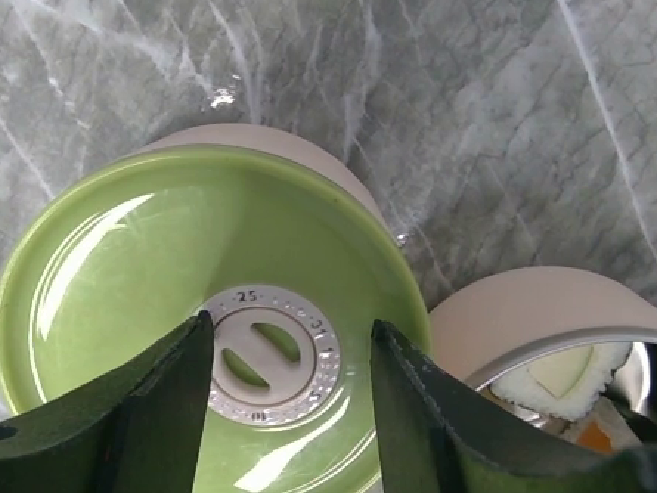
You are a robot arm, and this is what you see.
**From where this photo was taken, how far away is the surface at (588, 228)? A rough figure will do.**
22 centimeters

**Between the surface at (645, 22) and the surface at (566, 235), how far is it? A rough figure will do.**
8 centimeters

**Distance of the surface at (645, 22) from camera < 40 centimeters? Yes or no?**
Yes

**Tell me the distance between the surface at (3, 350) and the surface at (601, 354). A rough figure will do.**
19 centimeters

**Which has the lower depth value, the surface at (566, 235) or the surface at (3, 350)?**
The surface at (3, 350)

